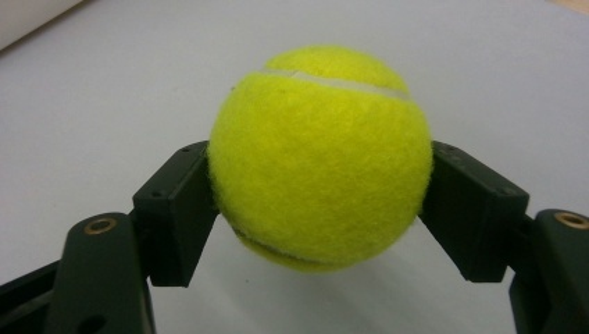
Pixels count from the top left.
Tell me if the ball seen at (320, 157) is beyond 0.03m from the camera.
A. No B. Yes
B
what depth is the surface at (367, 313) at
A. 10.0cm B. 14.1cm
B
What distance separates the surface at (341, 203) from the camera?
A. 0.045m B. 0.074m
B
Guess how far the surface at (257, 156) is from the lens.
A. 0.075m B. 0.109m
A
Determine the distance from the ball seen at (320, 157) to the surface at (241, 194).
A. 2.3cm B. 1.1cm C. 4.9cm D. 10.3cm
A
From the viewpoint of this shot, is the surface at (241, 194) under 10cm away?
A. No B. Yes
B
